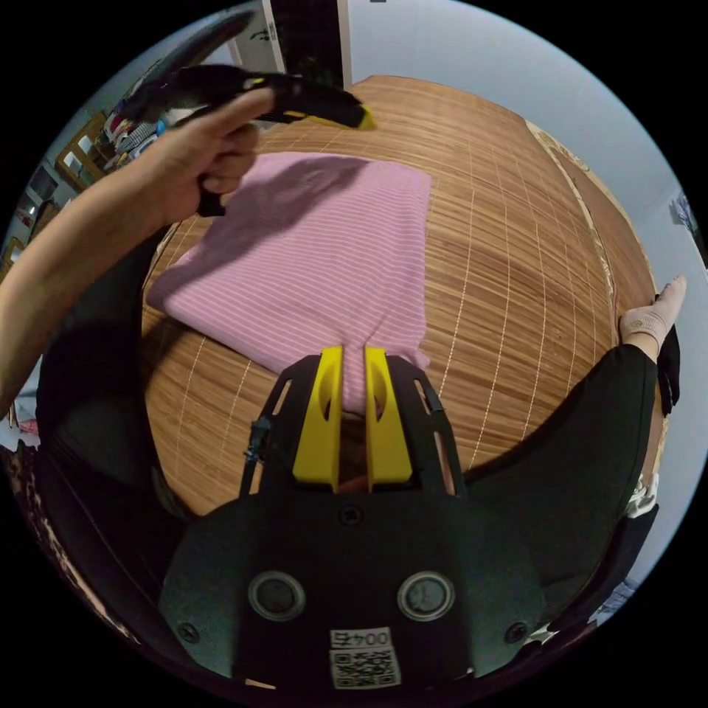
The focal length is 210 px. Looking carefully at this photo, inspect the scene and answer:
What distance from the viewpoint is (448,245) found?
253mm

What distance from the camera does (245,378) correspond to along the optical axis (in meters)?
0.232

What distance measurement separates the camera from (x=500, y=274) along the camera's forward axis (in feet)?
0.800

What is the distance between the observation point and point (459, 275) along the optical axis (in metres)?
0.246

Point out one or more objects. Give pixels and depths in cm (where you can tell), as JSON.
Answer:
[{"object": "black-trousered leg", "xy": [589, 442]}, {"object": "bamboo mat", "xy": [516, 243], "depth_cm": 25.2}, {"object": "pink pants", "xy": [317, 251], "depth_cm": 22.1}]

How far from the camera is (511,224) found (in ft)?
0.847

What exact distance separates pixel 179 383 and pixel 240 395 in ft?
0.379

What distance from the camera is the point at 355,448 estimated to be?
0.721 ft

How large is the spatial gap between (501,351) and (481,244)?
0.166m

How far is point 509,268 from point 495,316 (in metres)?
0.094

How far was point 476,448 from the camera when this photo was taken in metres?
0.217

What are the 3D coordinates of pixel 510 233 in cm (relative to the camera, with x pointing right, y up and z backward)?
(26.6, 21.7, -25.5)

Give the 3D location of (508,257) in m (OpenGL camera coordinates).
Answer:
(0.239, 0.160, -0.248)

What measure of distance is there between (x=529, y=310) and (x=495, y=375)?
12.1 cm

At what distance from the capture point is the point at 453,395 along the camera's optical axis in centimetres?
22.6
